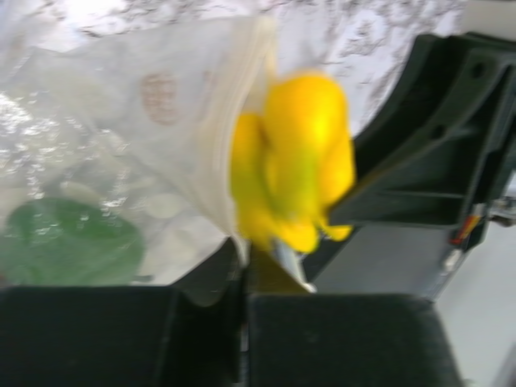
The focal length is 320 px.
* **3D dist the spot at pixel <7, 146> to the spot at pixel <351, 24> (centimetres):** 38
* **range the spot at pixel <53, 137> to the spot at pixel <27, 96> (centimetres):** 3
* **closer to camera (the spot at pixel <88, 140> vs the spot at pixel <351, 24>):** spot at pixel <88, 140>
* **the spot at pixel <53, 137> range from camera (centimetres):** 23
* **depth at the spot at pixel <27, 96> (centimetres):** 22
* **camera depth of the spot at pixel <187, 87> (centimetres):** 28
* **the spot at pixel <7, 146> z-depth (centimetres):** 22
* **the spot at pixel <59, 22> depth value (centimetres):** 22
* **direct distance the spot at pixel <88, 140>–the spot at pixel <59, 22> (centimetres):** 8
